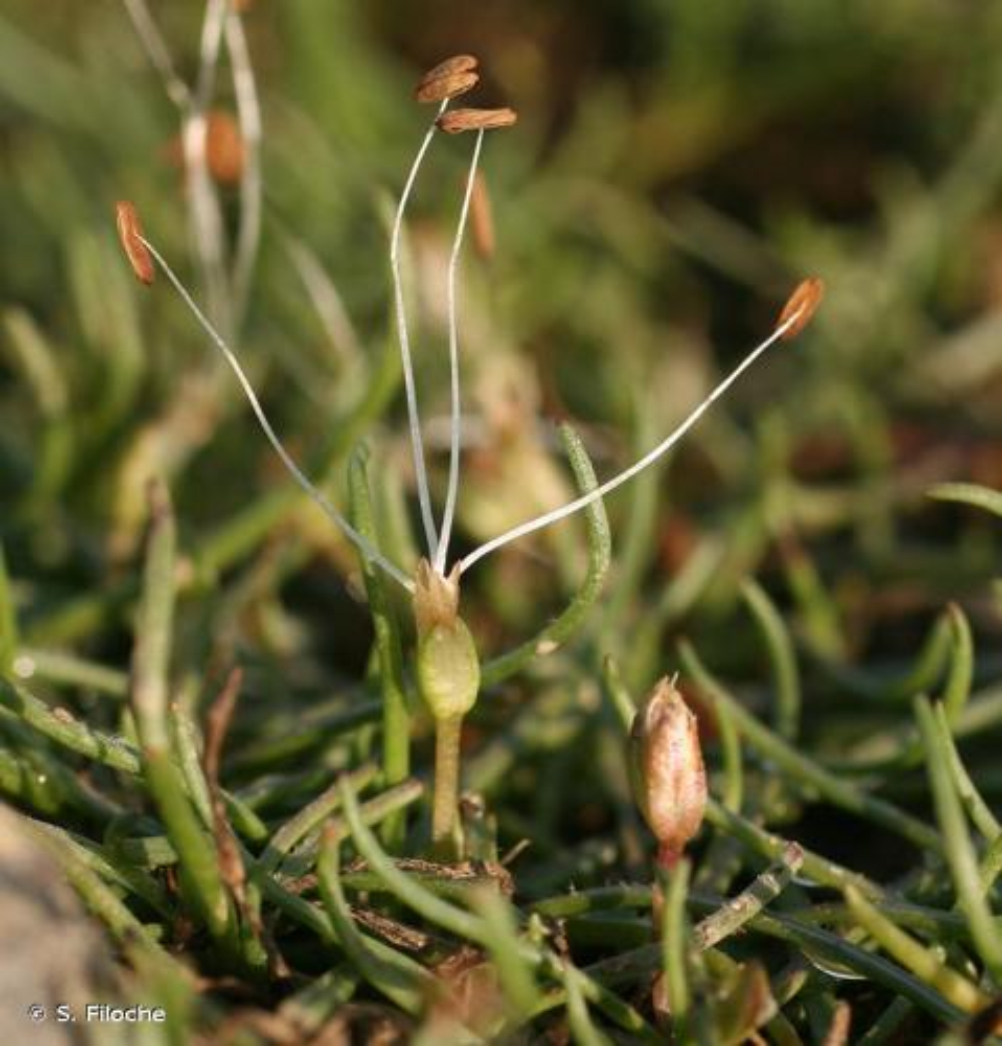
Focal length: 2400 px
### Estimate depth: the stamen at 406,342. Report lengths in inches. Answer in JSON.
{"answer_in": 3}

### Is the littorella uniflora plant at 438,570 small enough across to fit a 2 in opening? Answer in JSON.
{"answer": true}

